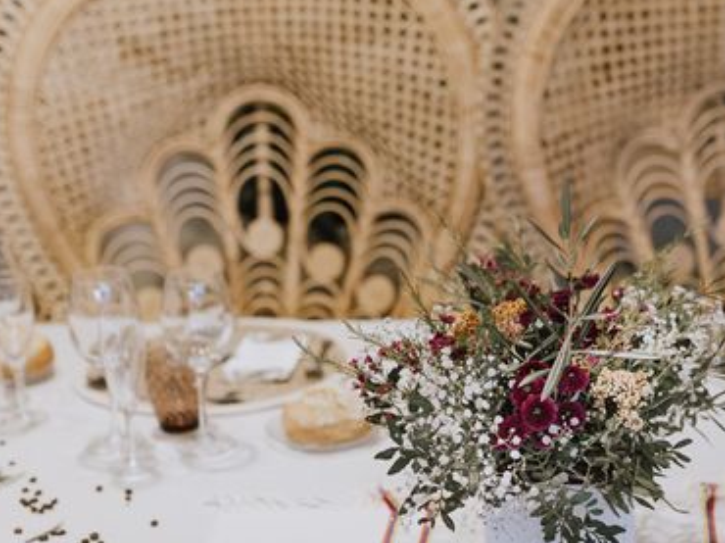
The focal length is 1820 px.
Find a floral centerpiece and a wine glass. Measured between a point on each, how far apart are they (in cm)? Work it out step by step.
Floral centerpiece: pixel (553, 393), depth ≈ 140.6 cm
Wine glass: pixel (89, 342), depth ≈ 178.1 cm
Difference across the image ≈ 44.8 cm
Depth difference = 178.1 − 140.6 = 37.5 cm
Straight-line distance = √(difference across the image² + depth difference²) = √(44.8² + 37.5²) = 58.4 cm
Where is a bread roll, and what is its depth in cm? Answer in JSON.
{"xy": [326, 416], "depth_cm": 176.1}
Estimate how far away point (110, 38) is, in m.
2.343
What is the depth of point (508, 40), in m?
2.340
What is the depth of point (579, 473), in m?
1.429
